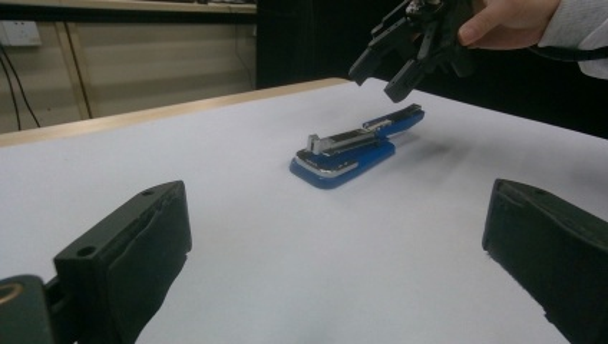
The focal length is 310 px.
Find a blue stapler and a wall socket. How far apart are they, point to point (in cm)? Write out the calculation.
Blue stapler: at (336, 156), depth ≈ 31.5 cm
Wall socket: at (19, 35), depth ≈ 90.2 cm
Gap in the image plane ≈ 94.3 cm
Depth gap = 90.2 - 31.5 = 58.7 cm
Straight-line distance = √(gap in the image plane² + depth gap²) = √(94.3² + 58.7²) = 111.1 cm
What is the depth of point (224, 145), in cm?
35.2
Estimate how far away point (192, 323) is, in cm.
16.9
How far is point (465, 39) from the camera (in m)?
0.312
